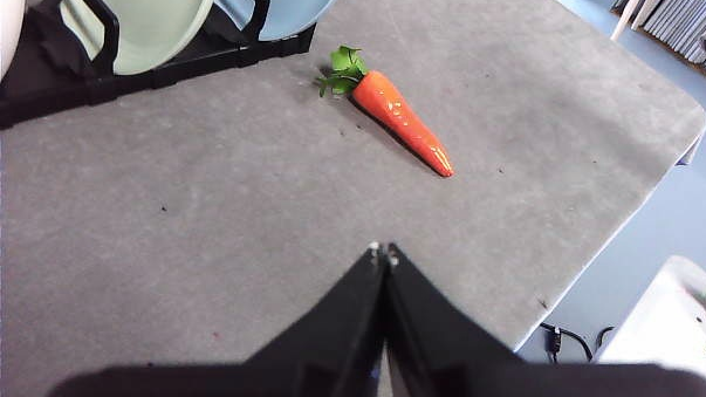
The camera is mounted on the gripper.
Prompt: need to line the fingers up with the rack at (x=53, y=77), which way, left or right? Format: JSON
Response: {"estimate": "left"}

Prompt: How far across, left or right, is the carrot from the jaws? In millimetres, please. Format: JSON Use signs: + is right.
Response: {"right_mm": -7}

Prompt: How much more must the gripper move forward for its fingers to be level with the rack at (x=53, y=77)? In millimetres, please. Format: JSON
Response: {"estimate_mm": 334}

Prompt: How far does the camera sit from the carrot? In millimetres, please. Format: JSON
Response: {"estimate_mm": 556}

